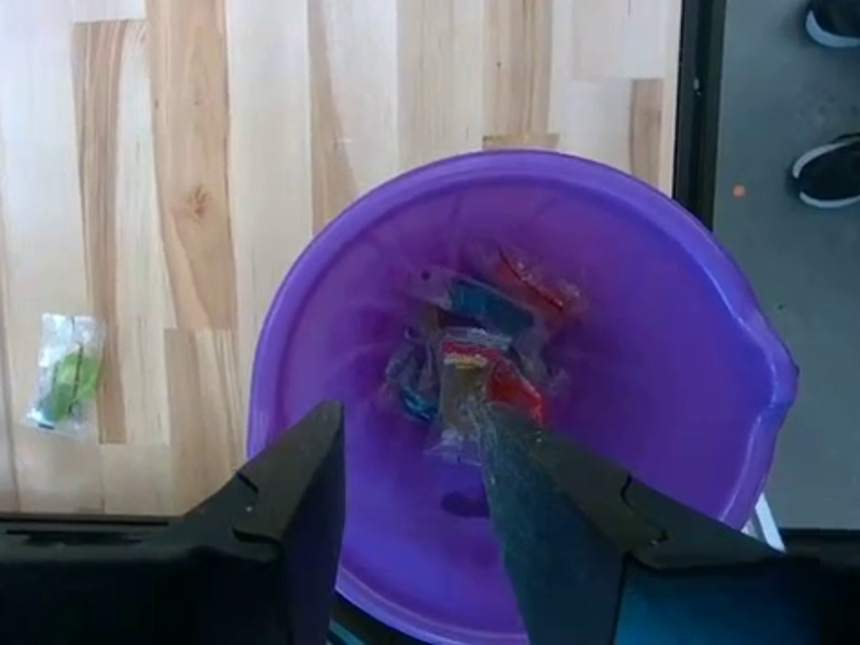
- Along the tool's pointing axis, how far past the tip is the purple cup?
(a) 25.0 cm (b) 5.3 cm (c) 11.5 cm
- c
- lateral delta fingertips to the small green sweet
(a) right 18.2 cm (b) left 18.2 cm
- b
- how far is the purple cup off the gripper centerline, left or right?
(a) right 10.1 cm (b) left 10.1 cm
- a
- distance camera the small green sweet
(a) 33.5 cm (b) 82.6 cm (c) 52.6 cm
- a
